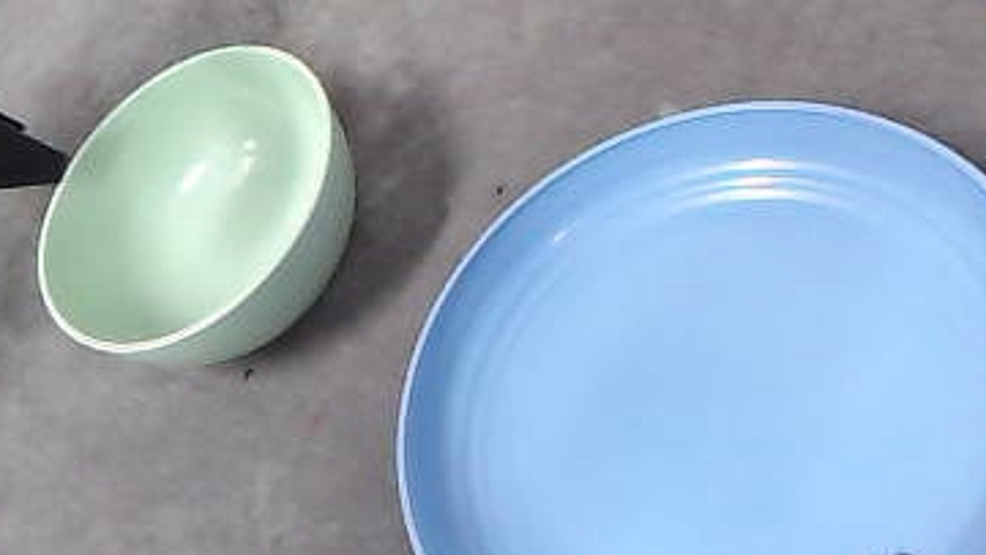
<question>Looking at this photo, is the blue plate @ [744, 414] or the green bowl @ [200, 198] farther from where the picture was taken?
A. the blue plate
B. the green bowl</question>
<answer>B</answer>
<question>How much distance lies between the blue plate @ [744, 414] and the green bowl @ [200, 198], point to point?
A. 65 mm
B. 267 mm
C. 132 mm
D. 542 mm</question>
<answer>B</answer>
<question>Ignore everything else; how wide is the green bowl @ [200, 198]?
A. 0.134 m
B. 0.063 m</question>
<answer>A</answer>
